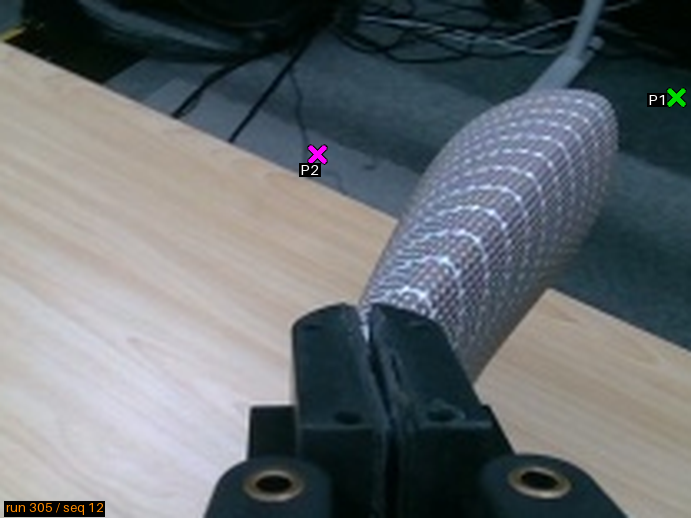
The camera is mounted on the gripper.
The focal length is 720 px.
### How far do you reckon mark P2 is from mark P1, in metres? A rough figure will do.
1.0 meters.

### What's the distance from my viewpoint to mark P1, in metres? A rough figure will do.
2.0 meters.

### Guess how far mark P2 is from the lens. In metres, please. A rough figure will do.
1.6 meters.

